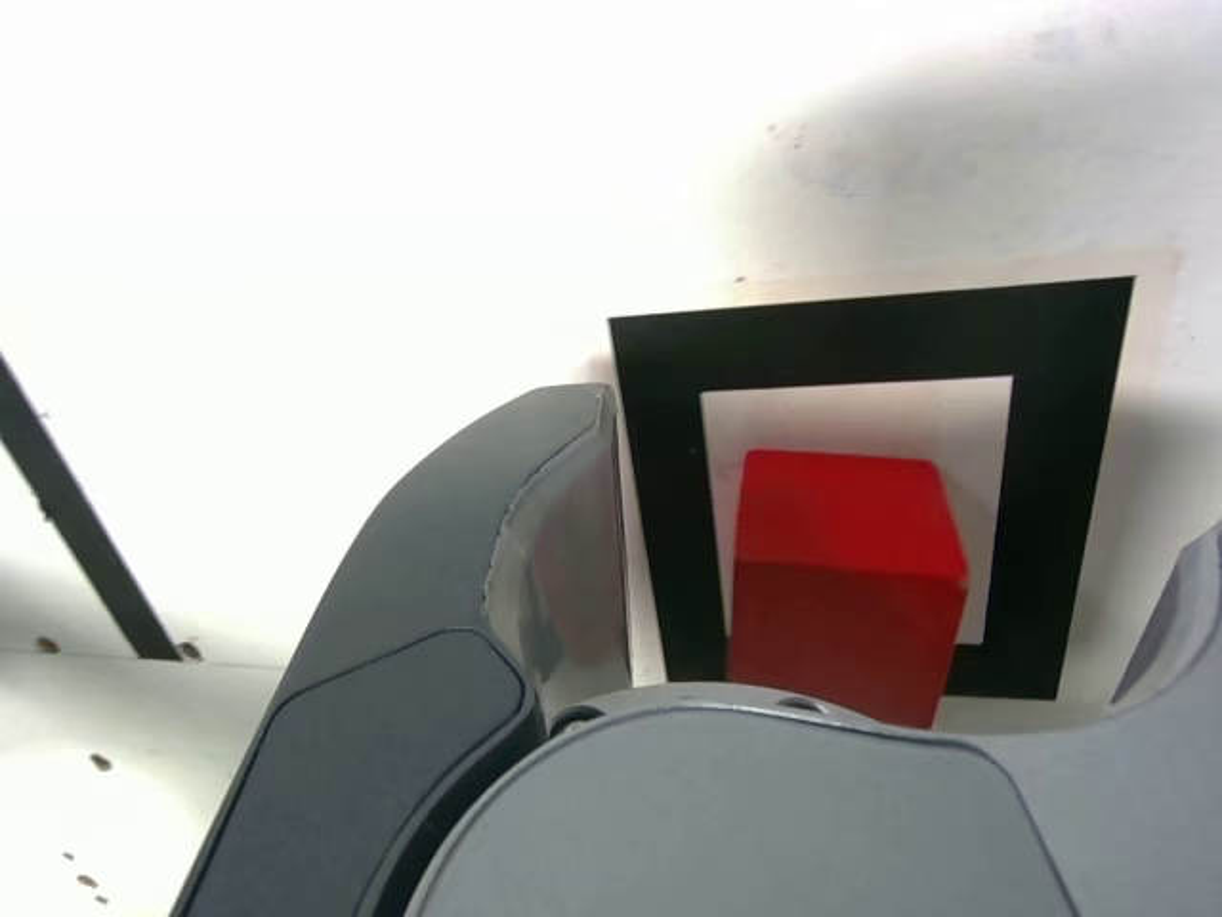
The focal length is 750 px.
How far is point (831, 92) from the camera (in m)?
0.127
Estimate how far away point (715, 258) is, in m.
0.146
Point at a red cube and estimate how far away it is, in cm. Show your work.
Position in the image: (850, 568)
Endpoints: (735, 579), (965, 597)
Size in pixels = sqrt((965 - 735)^2 + (597 - 579)^2) = 231 px
True size ≈ 3.9 cm
Distance from the camera = focal length * true size / size in pixels = 750 * 3.9 / 231 = 12.7 cm
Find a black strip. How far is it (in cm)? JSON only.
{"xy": [62, 497], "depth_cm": 22.5}
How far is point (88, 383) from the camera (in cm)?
19.9
